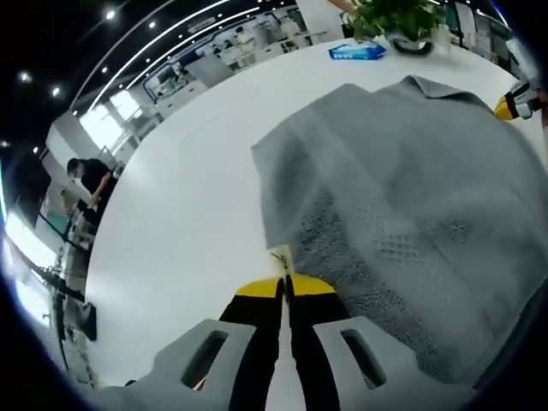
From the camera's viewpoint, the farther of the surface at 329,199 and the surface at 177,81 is the surface at 177,81.
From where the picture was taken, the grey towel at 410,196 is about twelve centimetres away.
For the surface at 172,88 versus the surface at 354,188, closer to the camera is the surface at 354,188.
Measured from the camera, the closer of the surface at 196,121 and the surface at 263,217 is the surface at 263,217.
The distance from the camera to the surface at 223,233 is seventeen centimetres.
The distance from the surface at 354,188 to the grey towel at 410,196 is five centimetres.
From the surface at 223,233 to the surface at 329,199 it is ten centimetres.
